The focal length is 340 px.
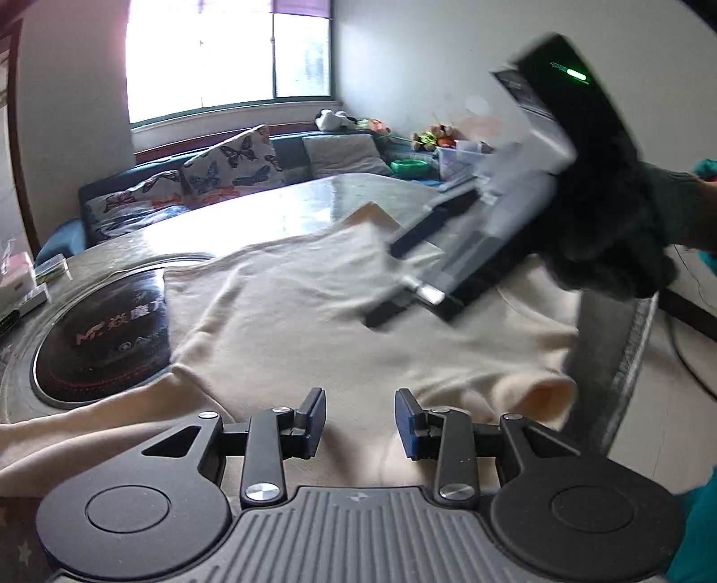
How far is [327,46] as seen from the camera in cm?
255.5

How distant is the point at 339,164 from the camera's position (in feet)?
7.28

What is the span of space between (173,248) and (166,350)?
0.24m

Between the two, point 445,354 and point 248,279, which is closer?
point 445,354

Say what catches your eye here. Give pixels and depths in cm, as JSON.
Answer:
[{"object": "table", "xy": [269, 215], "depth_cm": 50.4}, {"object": "dark round inset", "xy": [103, 332], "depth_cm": 24.9}]

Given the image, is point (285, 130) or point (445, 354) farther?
point (285, 130)

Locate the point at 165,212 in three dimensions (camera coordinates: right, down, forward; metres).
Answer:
(-1.032, -0.542, 1.480)

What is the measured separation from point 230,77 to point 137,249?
2.78 meters

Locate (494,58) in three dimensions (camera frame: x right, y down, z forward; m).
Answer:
(0.904, -1.728, 1.613)

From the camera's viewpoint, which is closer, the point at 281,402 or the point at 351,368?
the point at 281,402

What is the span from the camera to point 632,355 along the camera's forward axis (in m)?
0.21

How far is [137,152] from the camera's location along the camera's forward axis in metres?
1.88

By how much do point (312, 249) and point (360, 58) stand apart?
10.186 feet

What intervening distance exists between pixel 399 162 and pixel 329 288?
223.7 centimetres

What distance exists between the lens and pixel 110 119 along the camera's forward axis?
51.20 inches

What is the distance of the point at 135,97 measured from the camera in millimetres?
1769

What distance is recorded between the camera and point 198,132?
2.18m

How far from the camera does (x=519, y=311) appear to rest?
24.6 centimetres
